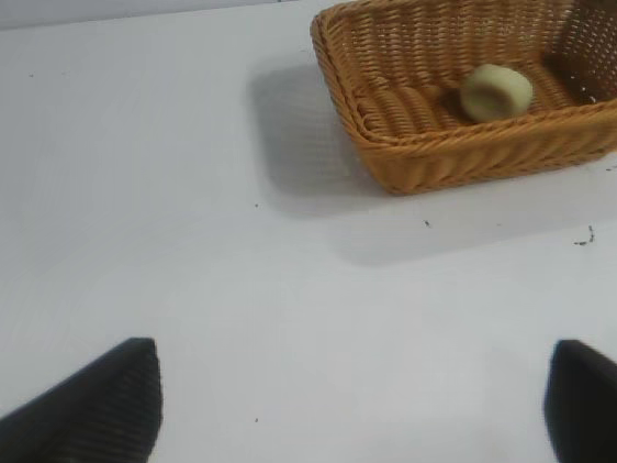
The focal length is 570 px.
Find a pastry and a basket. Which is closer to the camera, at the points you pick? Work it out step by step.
Pastry: pixel (494, 90), depth: about 45.8 cm
Basket: pixel (483, 154), depth: about 40.3 cm
Compare the depths: 40.3 < 45.8
Answer: basket
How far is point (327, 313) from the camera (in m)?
0.385
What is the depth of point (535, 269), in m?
0.410
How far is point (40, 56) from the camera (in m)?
0.548
